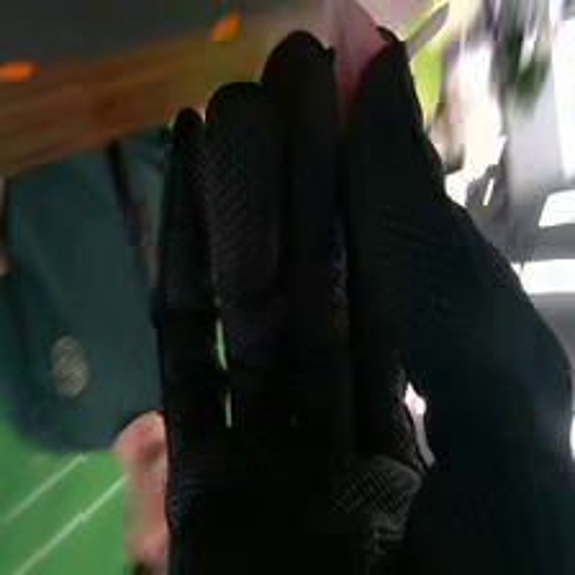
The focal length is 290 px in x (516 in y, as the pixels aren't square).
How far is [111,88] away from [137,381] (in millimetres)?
508

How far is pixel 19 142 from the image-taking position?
25.7 centimetres

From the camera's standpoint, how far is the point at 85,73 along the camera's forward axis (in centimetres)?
23.5

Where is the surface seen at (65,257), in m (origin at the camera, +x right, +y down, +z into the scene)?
(-0.457, -0.032, 0.584)

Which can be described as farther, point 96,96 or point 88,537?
point 88,537

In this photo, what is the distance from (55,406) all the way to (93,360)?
100 mm

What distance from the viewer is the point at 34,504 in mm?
984

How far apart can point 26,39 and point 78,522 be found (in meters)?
1.20

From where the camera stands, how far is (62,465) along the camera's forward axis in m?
1.03

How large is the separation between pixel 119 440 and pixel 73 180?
0.35 metres

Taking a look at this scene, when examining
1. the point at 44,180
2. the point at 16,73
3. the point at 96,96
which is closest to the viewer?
the point at 16,73

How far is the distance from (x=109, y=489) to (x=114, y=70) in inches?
45.33

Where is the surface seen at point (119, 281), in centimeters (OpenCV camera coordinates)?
(-37.3, -0.6, 62.9)

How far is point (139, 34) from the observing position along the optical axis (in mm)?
234

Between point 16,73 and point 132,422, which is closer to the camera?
point 16,73

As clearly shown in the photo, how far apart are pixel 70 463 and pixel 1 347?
0.59m

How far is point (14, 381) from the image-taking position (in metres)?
0.59

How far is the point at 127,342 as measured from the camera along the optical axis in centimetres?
65.4

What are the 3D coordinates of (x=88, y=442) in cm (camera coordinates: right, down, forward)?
(-47.0, 20.6, 66.9)

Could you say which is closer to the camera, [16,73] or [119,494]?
[16,73]

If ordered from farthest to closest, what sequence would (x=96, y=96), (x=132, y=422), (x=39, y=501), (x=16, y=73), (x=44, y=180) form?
(x=39, y=501) > (x=132, y=422) > (x=44, y=180) > (x=96, y=96) > (x=16, y=73)

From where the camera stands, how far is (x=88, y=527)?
106.6 centimetres

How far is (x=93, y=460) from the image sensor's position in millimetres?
1080
